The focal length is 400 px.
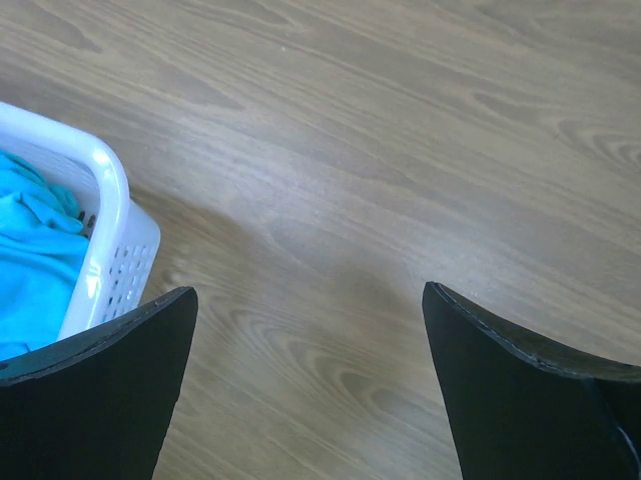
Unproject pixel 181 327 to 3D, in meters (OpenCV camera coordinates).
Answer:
(-0.047, 0.028, 0.133)

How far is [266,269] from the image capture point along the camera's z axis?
278 mm

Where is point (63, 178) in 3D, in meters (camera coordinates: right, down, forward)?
(-0.169, -0.042, 0.256)

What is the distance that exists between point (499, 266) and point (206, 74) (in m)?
0.25

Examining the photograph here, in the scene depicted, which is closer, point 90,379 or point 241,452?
point 90,379

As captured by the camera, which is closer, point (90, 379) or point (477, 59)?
point (90, 379)

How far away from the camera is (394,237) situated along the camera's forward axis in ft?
0.87

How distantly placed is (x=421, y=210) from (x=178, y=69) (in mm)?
213

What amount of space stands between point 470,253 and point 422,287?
0.125ft

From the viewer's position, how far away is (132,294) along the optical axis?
0.26 meters

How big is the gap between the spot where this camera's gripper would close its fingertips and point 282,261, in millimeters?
130

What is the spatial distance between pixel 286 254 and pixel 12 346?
0.600 feet

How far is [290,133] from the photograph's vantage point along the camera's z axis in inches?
11.21

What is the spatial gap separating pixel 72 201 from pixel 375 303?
8.91 inches

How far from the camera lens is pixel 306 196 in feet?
0.91

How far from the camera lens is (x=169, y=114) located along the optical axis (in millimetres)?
302

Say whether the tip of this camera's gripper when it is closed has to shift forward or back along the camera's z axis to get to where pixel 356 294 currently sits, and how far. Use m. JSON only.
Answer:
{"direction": "forward", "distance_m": 0.118}

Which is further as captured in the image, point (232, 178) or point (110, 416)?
point (232, 178)

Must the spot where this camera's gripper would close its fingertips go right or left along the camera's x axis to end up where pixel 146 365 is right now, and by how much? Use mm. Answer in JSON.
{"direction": "left", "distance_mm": 43}

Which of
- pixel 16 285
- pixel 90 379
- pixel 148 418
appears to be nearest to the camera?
pixel 90 379

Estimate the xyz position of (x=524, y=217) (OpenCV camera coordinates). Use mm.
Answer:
(130, -16, 254)

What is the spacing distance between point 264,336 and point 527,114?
0.23 metres

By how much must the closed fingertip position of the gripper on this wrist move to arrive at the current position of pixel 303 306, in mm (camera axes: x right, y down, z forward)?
(-7, 24, 123)

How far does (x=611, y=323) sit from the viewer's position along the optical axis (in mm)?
241

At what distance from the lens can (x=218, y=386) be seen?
0.907 ft

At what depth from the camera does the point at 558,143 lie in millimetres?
255

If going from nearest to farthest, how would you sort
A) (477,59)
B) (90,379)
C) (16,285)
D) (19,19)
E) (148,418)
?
(90,379) < (148,418) < (16,285) < (477,59) < (19,19)
